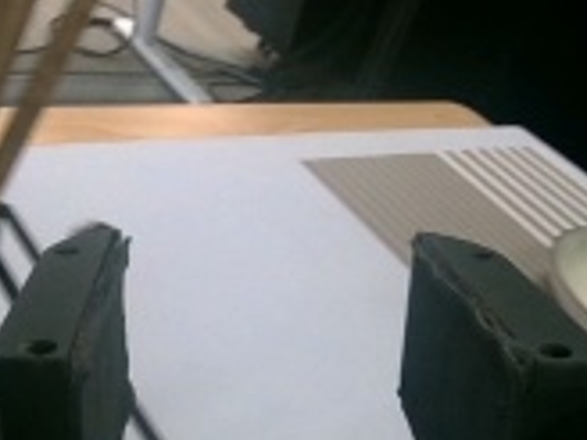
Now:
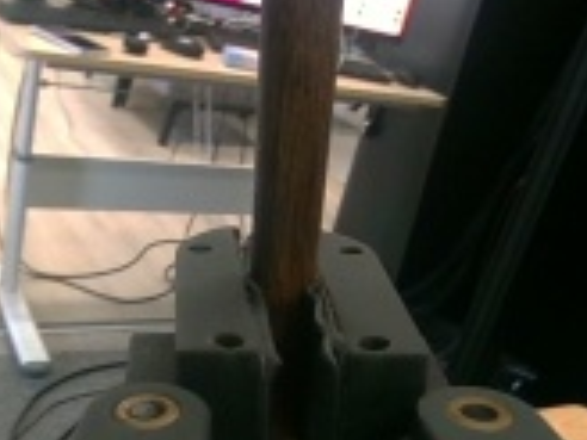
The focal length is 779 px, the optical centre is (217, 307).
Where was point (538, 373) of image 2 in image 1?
hidden
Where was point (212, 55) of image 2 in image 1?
out of view
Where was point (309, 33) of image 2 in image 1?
moved
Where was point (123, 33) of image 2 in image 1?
out of view
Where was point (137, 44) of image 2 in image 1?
out of view
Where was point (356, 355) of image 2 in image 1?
on the gripper
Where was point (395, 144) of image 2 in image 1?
out of view
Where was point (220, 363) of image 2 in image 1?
on the gripper
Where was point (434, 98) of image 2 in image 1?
out of view
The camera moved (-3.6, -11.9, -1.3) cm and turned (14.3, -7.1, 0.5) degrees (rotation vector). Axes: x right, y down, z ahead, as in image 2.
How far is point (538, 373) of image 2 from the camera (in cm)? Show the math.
Match in image 1: hidden, so can't triangulate
Depth ≈ 187.7 cm
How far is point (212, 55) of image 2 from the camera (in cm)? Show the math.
Match in image 1: out of view, so can't triangulate
Depth ≈ 163.3 cm
